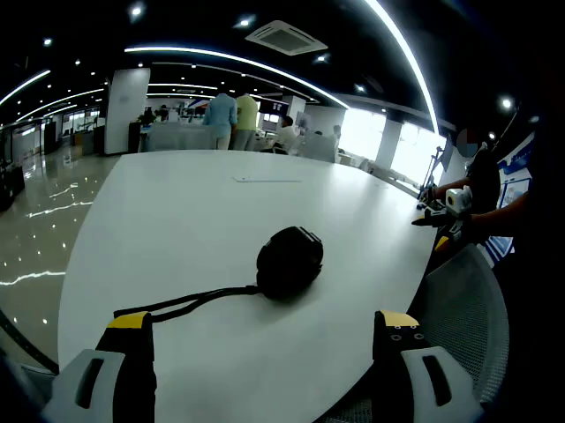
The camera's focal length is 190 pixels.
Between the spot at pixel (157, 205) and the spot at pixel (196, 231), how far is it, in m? My estimate is 0.144 m.
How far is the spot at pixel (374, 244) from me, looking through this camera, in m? 0.407 m from the camera.
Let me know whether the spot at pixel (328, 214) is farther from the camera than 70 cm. No
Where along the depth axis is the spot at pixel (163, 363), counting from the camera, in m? 0.124 m, roughly.
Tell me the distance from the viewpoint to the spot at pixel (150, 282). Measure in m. Roughly 0.206 m from the viewpoint.
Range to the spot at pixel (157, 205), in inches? 14.5 in or so.
